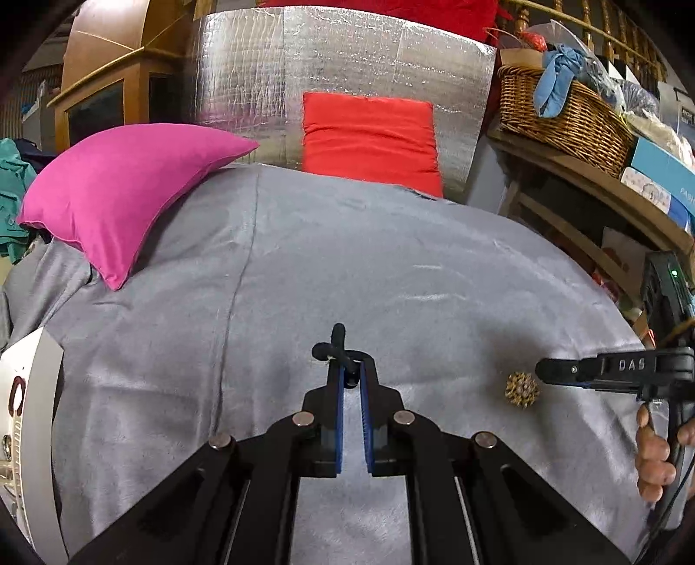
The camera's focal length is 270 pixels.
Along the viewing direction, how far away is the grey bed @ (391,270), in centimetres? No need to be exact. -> 35 centimetres
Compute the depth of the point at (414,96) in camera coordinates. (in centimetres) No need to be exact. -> 66 centimetres
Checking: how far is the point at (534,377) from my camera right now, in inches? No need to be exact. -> 9 inches
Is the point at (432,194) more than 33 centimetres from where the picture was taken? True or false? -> true
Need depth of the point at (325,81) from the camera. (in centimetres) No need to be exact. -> 62 centimetres
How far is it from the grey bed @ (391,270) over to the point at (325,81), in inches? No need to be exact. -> 27 inches
